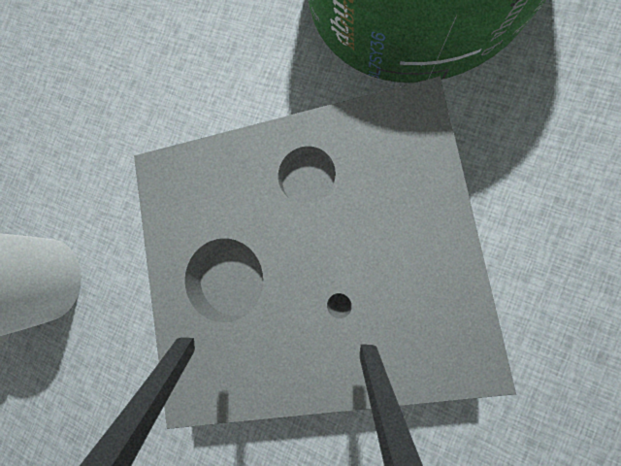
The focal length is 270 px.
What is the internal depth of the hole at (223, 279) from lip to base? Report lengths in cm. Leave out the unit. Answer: 1.8
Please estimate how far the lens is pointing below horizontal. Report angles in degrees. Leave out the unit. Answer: 80
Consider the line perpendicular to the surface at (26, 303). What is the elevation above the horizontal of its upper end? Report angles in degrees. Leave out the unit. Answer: 2
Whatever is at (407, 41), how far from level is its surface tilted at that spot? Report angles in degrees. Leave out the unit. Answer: 88
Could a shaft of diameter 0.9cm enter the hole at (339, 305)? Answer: Yep.
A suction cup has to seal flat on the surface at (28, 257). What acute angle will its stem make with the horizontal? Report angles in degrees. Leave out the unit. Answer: 3
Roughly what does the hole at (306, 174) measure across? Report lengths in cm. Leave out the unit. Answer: 3.5
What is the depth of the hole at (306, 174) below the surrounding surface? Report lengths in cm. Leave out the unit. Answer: 1.1
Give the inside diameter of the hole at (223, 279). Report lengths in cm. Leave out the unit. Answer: 5.1
